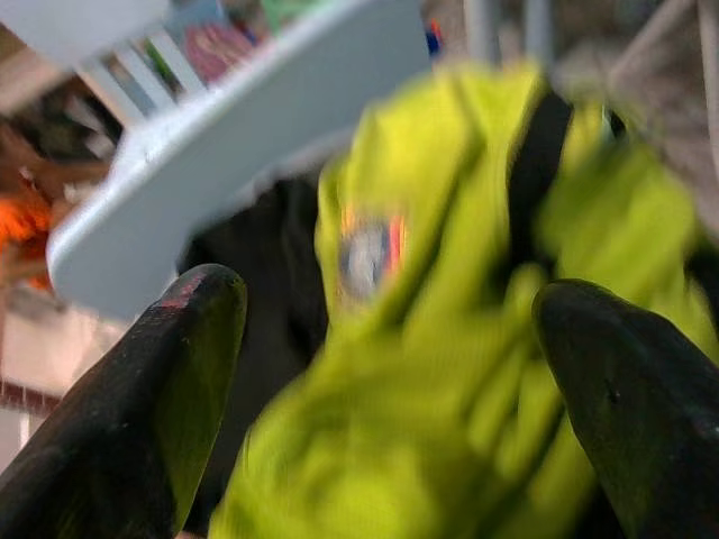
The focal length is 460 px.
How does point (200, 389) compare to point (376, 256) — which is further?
point (376, 256)

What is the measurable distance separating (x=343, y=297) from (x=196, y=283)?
11.7 cm

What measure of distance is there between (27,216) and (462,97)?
3.880 ft

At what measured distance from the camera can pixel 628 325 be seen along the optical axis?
0.238ft

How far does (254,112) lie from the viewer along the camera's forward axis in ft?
1.09

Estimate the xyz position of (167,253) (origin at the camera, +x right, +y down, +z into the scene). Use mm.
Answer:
(-151, -12, 352)

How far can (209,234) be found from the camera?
1.067 ft

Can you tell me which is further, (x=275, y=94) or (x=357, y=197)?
(x=275, y=94)

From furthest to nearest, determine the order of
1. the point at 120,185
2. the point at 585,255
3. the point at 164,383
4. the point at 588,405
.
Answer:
the point at 120,185, the point at 585,255, the point at 588,405, the point at 164,383

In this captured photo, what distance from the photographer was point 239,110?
1.072ft

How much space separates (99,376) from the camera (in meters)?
0.06

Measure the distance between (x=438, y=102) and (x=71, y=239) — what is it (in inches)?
10.61

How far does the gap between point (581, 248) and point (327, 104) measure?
25.2 cm

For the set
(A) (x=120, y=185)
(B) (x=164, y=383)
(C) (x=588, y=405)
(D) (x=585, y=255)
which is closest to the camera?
(B) (x=164, y=383)

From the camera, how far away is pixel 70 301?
1.102ft

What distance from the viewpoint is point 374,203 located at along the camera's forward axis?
20.4cm

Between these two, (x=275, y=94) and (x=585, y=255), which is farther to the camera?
(x=275, y=94)

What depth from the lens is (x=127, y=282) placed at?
34.8 centimetres

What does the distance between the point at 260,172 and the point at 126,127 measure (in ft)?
2.85

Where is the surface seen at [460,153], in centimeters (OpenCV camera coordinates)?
(3.9, -4.6, 18.2)

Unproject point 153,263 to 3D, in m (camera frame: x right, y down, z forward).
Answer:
(-0.162, -0.004, 0.351)

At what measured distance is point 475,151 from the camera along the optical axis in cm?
18.4

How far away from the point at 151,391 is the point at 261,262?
25.9 centimetres
